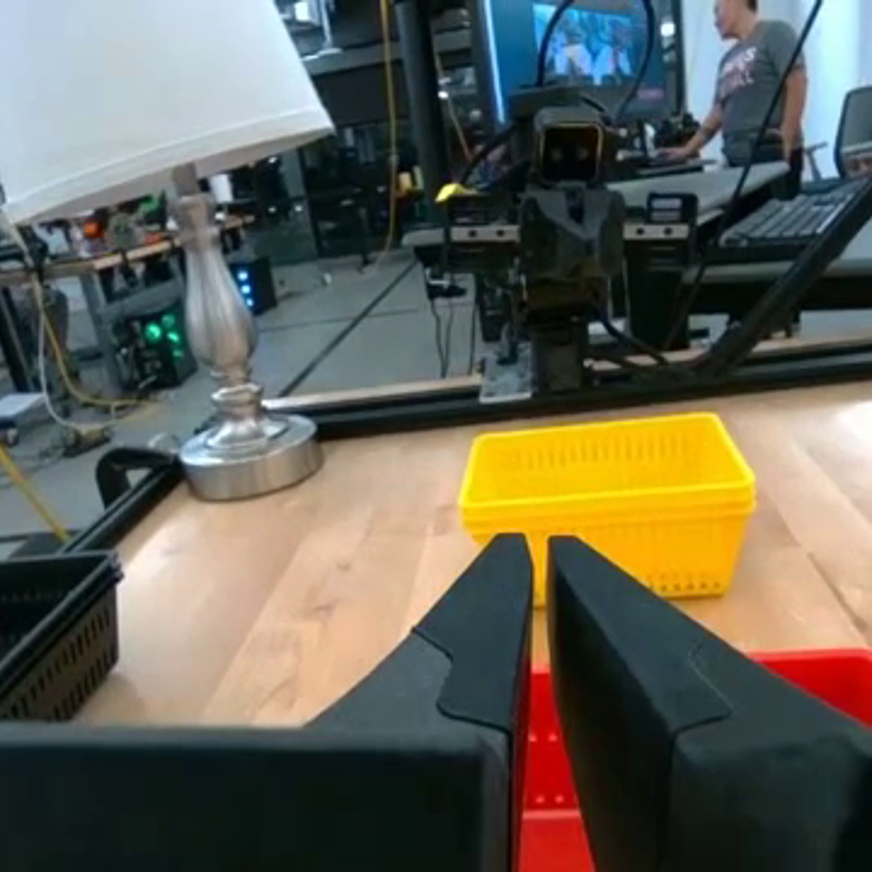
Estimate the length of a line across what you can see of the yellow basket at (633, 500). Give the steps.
Real size ≈ 15.1 cm
Edge pixels: (461, 517), (754, 502)
Apparent size = √((754 - 461)² + (517 - 502)²) = 293 px
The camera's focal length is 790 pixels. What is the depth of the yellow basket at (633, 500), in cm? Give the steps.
Depth = focal length × real size / apparent size = 790 × 15.1 / 293 = 40.7 cm
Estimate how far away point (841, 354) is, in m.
0.76
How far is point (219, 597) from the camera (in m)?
0.51
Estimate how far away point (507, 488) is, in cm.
52.9
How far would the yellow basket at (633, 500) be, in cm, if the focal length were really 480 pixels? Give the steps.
Depth = focal length × real size / apparent size = 480 × 15.1 / 293 = 24.7 cm
